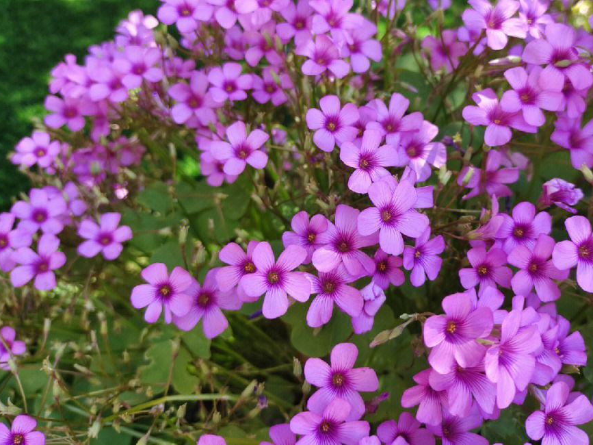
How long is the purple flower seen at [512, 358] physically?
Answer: approx. 2.3 cm
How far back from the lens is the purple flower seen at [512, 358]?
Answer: approx. 18.7 cm
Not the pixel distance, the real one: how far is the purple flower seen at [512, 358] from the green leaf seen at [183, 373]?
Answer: approx. 10.6 cm
